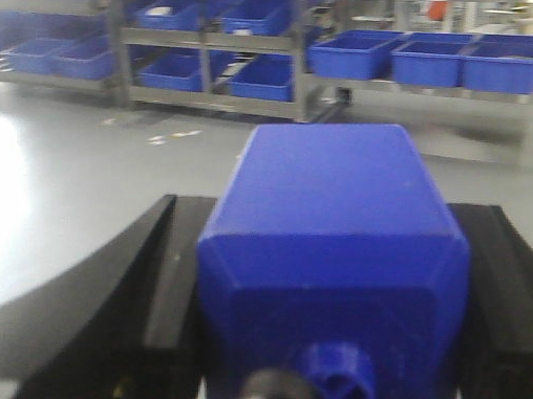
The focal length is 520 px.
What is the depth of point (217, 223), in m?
0.085
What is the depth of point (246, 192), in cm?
9.5
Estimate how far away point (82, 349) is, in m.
0.065
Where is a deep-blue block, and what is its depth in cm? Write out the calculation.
Position in the image: (333, 251)
Edge pixels: (198, 261), (468, 261)
Apparent size = 468 - 198 = 270 px
Real size ≈ 4.3 cm
Depth = focal length * real size / apparent size = 520 * 4.3 / 270 = 8.3 cm
